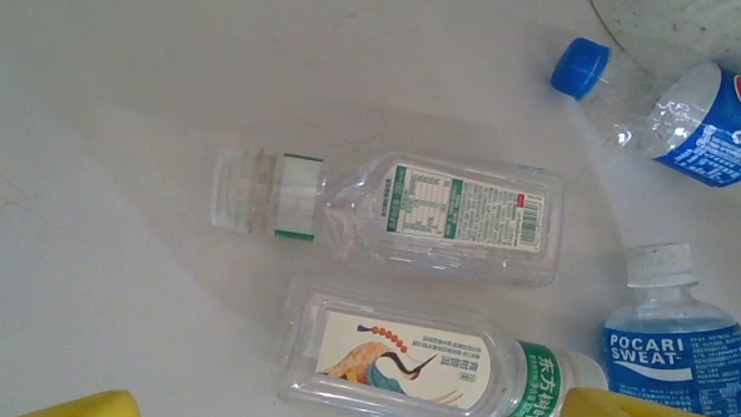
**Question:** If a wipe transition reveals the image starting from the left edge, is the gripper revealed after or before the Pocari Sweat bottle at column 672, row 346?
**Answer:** before

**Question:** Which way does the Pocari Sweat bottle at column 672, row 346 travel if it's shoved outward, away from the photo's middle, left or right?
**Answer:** right

